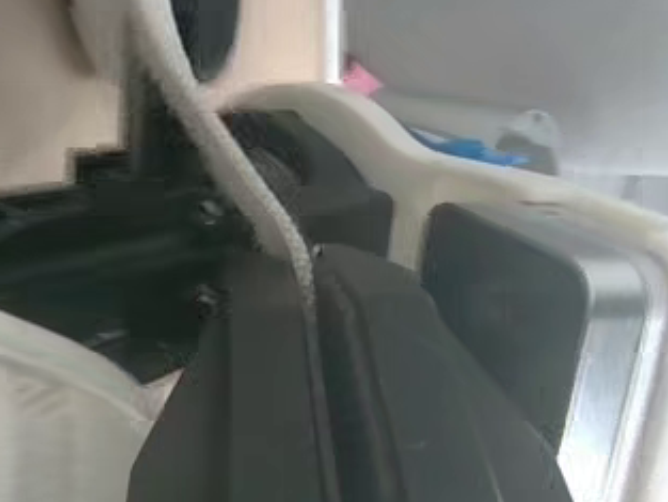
Under 0.29m from the camera, the point at 451,272?
yes
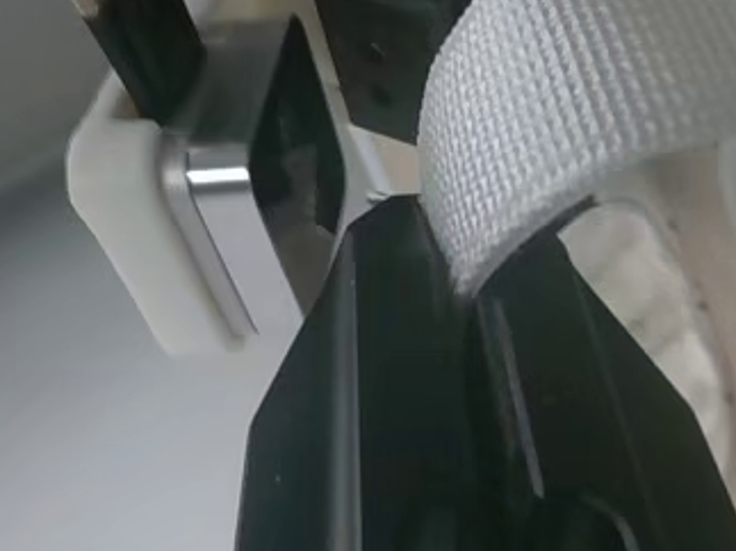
Under 0.032m from the camera, the point at 447,445?
no
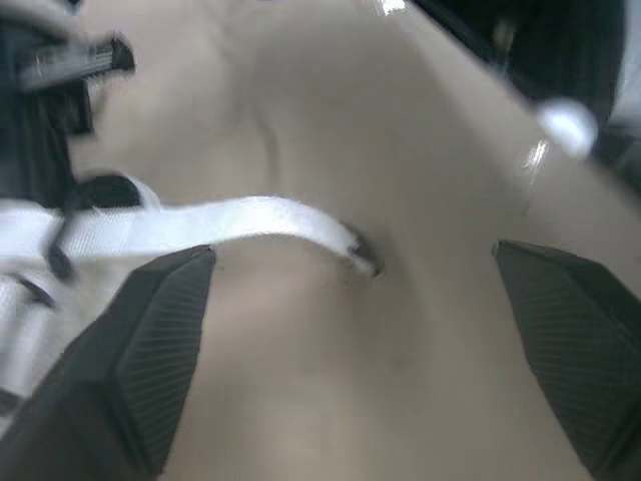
Under 0.075m from the camera, the point at 47,54?
no
